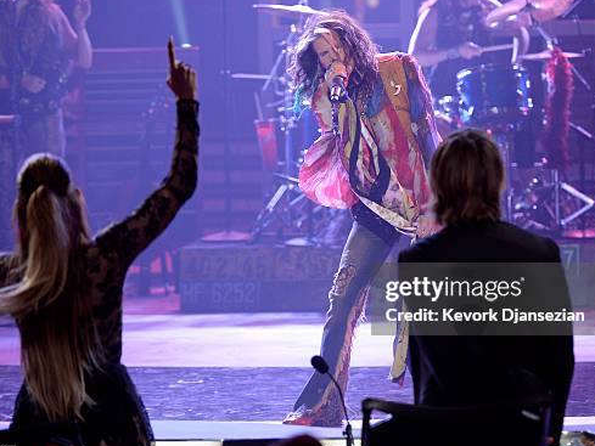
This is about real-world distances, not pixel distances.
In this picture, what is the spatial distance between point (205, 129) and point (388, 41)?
2.51 m

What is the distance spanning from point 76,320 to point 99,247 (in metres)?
0.22

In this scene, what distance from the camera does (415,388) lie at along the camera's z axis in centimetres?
664

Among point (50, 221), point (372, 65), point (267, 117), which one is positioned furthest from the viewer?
point (267, 117)

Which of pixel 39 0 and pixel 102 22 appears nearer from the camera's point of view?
pixel 39 0

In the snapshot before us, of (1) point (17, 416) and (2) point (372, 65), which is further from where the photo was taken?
(2) point (372, 65)

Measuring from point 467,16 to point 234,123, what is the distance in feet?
19.6

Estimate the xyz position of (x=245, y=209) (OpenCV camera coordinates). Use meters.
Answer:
(-0.61, -0.16, 26.33)

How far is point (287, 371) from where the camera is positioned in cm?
1454

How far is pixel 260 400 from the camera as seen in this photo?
12622mm

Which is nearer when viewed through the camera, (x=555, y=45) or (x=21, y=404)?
(x=21, y=404)

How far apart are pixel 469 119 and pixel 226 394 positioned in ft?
27.2

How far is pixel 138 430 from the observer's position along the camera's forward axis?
6.56 m

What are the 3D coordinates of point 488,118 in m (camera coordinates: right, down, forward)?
(1.74, -0.95, 20.65)

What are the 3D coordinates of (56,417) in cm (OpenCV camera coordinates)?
(-67, 54, 635)

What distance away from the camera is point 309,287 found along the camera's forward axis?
811 inches

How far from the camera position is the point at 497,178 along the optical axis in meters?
6.48

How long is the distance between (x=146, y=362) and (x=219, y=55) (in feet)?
42.5

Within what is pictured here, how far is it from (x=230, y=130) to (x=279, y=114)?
11.5ft

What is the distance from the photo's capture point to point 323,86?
10.8 metres

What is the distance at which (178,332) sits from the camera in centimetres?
1821

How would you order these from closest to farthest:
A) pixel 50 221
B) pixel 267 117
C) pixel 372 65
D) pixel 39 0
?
pixel 50 221, pixel 372 65, pixel 39 0, pixel 267 117

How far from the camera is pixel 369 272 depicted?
11.0m
